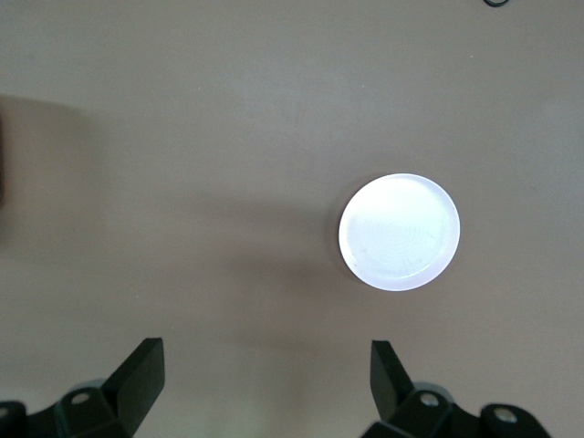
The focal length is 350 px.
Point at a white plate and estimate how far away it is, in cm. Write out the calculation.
Position in the image: (400, 223)
Endpoints: (339, 232), (459, 232)
Apparent size = 459 - 339 = 120 px
True size ≈ 18.5 cm
Distance = focal length * true size / apparent size = 350 * 18.5 / 120 = 54.0 cm
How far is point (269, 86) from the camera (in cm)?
51.4
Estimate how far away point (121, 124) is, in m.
0.527
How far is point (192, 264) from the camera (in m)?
0.570
